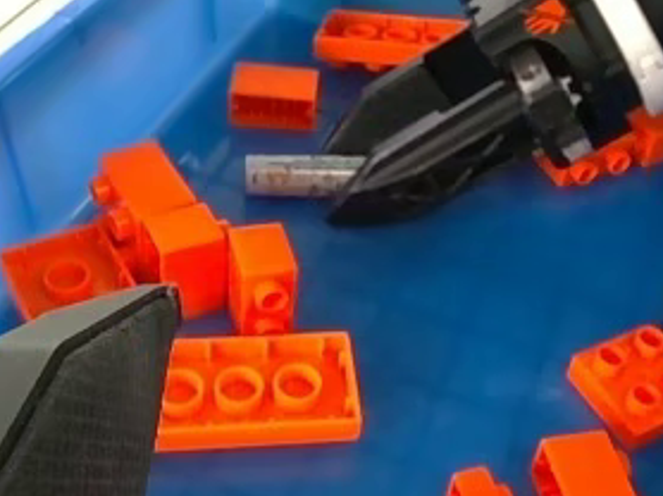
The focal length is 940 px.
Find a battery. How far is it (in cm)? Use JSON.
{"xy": [294, 175], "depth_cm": 29.3}
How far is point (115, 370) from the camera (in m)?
0.08
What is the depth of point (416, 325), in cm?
27.2
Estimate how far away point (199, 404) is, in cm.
23.2
